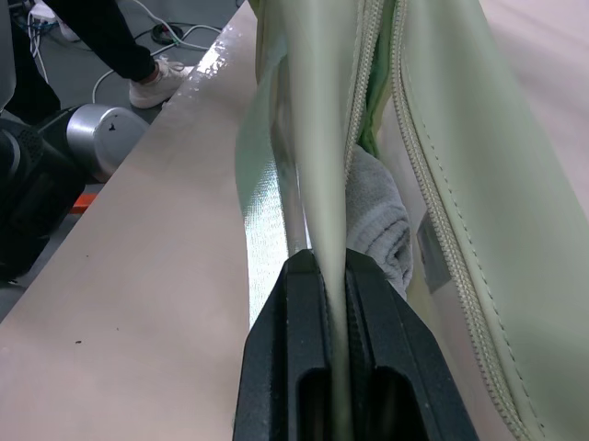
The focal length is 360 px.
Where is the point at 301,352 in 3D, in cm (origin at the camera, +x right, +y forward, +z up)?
(0.2, 6.0, -2.2)

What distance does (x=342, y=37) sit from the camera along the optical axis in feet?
0.313

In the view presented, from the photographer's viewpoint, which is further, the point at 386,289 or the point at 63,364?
the point at 63,364

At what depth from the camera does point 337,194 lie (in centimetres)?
8.5

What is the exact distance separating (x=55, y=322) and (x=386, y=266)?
0.185 metres

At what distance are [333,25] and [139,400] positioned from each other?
0.192 meters

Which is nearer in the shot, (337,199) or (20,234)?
(337,199)

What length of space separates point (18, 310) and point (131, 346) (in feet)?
0.215

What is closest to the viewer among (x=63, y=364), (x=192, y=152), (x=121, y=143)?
(x=63, y=364)

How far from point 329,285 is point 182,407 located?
15.1 cm

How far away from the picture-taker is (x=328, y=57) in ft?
0.307

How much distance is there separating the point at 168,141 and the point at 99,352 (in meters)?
0.147

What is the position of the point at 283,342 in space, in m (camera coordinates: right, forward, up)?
(-0.001, 0.064, -0.022)

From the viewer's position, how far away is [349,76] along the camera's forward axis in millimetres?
98

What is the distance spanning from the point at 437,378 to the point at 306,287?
0.091ft

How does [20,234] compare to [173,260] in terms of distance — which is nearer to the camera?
[173,260]

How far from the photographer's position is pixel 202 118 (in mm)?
277

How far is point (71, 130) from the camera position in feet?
1.152

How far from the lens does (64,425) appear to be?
0.177 meters

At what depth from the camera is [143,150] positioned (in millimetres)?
256

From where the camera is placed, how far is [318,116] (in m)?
0.090

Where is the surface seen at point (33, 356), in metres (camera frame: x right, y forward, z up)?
(-0.135, 0.188, -0.072)

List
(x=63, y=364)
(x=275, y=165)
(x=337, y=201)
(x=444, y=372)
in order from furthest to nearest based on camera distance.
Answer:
(x=63, y=364)
(x=275, y=165)
(x=337, y=201)
(x=444, y=372)
